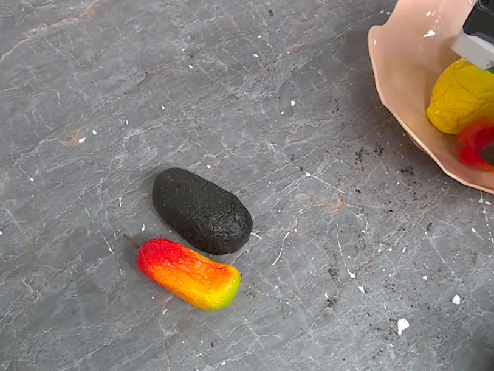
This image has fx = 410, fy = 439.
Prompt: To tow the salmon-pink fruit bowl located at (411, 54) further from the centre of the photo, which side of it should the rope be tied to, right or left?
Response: right

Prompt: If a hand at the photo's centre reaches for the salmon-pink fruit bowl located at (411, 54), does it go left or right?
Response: right

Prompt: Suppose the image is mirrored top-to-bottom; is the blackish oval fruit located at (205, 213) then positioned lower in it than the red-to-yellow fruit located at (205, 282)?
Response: yes

